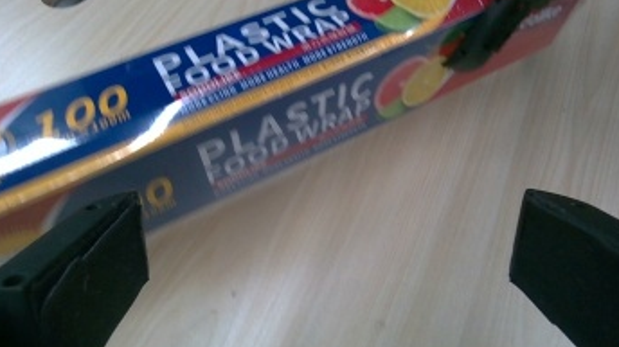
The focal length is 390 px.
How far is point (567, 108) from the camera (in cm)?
28.4
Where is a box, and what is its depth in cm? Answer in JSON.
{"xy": [179, 124], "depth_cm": 15.1}
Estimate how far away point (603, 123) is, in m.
0.278
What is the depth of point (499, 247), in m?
0.238
